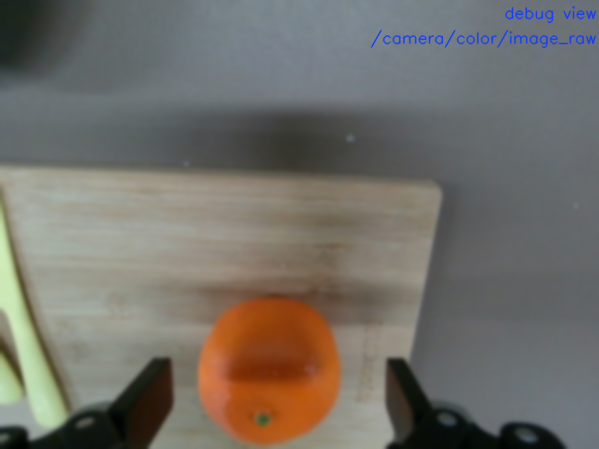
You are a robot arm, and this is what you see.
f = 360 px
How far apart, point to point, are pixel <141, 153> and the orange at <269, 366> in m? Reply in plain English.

Close to 0.127 m.

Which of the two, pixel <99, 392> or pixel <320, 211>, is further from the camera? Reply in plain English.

Pixel <99, 392> is deeper.

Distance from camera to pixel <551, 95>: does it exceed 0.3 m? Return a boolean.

False

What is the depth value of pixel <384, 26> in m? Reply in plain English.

0.168 m.

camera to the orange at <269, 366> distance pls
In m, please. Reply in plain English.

It's 0.167 m away.

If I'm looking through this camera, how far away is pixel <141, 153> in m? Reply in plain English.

Depth: 0.191 m.

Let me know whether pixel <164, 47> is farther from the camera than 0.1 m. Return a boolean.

True

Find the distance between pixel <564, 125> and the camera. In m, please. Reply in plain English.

About 0.184 m.

